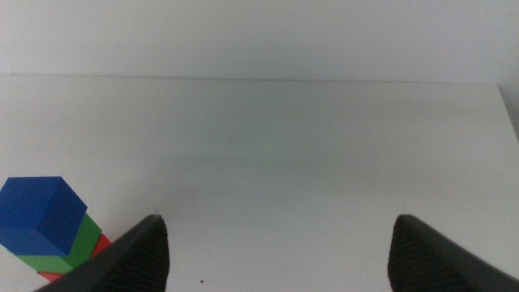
You point straight at the green cube after moving 0.20 m to the left and 0.15 m down.
The TCP must translate sideways to align with the blue block, by 0.18 m to the left.
Looking through the camera, the green cube is about 0.34 m away.
